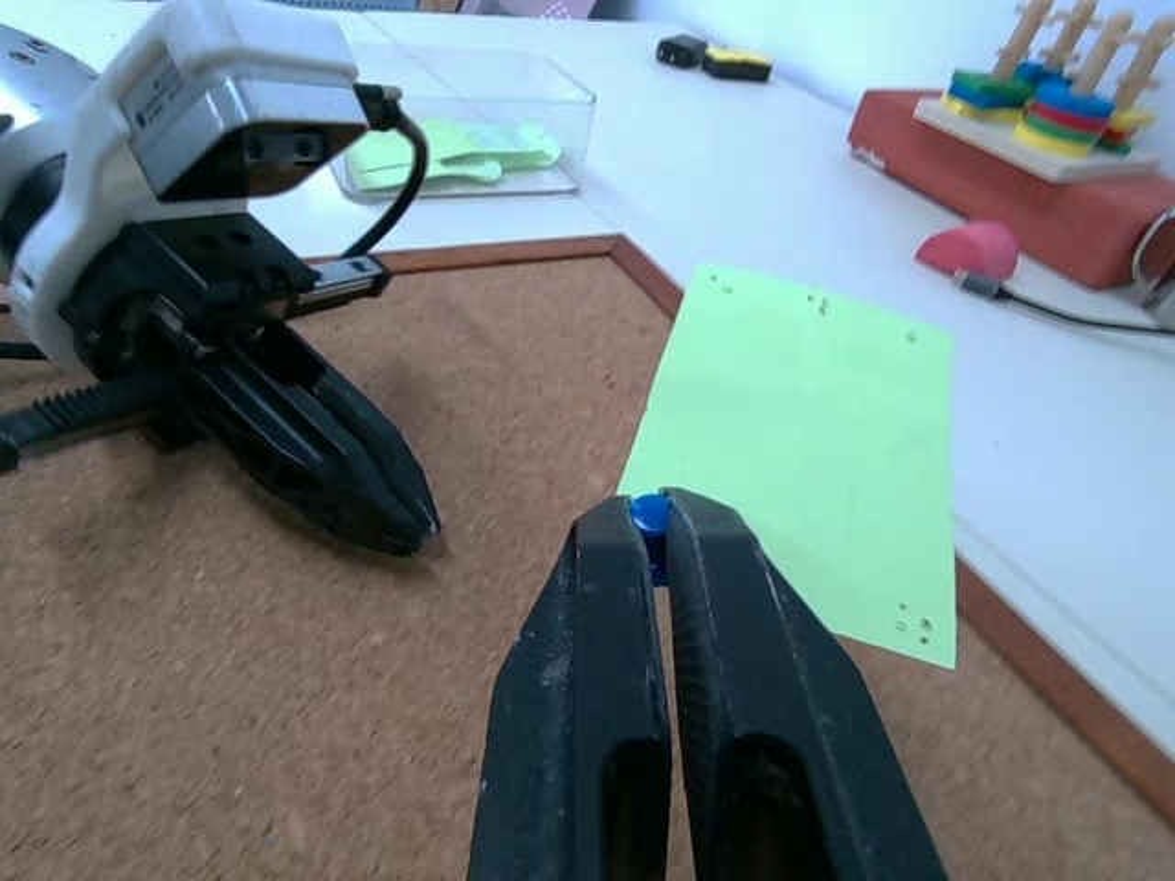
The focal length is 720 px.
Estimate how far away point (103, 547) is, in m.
0.184
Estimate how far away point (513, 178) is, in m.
0.431
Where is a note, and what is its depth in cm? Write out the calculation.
Location: (797, 408)
Edge pixels: (649, 401), (950, 501)
Size in pixels = sqrt((950 - 649)^2 + (501 - 401)^2) = 317 px
Real size ≈ 5.5 cm
Distance from the camera = focal length * real size / size in pixels = 720 * 5.5 / 317 = 12.5 cm
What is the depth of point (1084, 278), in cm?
44.3
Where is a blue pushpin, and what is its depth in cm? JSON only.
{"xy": [650, 509], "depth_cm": 10.1}
